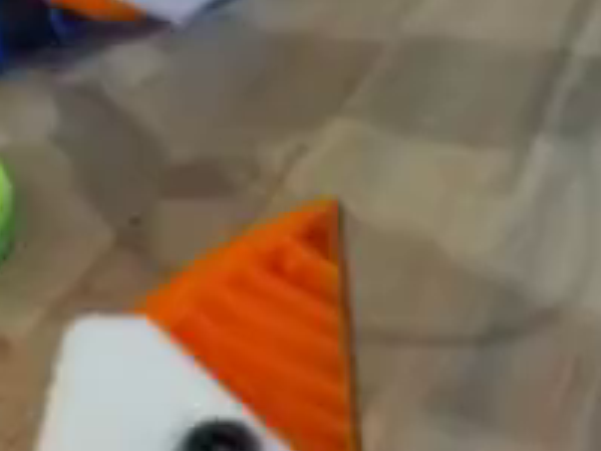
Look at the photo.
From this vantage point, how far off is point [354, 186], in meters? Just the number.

0.463

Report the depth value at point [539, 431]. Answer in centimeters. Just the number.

36.4

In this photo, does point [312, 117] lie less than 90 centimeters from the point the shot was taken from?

Yes

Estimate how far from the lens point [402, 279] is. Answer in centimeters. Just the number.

41.9

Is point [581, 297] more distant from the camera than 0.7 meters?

No

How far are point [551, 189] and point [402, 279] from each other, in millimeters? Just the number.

93

